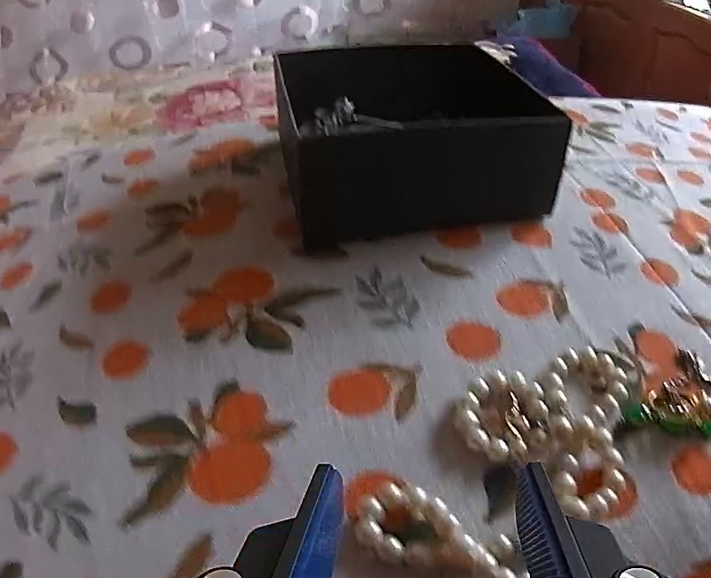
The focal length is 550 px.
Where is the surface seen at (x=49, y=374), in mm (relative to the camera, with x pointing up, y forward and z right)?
(-31, 198, -127)

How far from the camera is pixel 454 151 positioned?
0.757 feet

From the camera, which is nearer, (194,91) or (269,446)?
(269,446)

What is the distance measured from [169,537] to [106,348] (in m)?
0.091

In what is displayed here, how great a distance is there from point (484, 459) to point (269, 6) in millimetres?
2104

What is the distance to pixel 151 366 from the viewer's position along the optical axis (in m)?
0.200

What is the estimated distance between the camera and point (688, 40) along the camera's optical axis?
130.6cm

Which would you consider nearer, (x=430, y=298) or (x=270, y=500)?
(x=270, y=500)

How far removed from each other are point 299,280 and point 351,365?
5.3 centimetres

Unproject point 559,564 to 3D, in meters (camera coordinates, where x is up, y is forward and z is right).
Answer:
(-0.045, 0.077, 0.033)

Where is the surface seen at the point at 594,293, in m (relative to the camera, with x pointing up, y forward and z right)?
(-0.001, 0.226, 0.105)

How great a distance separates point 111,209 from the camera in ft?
0.944

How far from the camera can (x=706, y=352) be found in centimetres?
19.8

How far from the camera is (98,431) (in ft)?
0.583

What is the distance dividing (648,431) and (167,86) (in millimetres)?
1306

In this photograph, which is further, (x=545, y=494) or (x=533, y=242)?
(x=533, y=242)

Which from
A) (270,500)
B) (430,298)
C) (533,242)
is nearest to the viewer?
(270,500)

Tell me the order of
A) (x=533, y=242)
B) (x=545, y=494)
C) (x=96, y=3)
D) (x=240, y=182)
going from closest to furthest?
(x=545, y=494), (x=533, y=242), (x=240, y=182), (x=96, y=3)

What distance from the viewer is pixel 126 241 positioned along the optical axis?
264 mm

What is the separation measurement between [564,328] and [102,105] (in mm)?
1226

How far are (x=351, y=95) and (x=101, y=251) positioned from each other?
173 mm

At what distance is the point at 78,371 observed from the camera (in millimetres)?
199

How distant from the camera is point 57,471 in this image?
164mm
